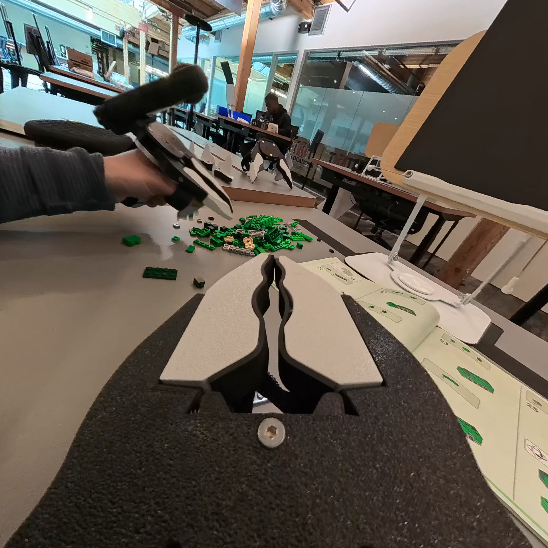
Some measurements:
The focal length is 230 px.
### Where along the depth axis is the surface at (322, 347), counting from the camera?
As far as I can tell, the surface at (322, 347) is 2.9 inches from the camera.

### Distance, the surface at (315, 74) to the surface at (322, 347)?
distance from the surface at (315, 74) to the surface at (322, 347) is roughly 247.9 inches

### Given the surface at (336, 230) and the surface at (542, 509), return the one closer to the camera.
For the surface at (336, 230) versus the surface at (542, 509), closer to the camera is the surface at (542, 509).

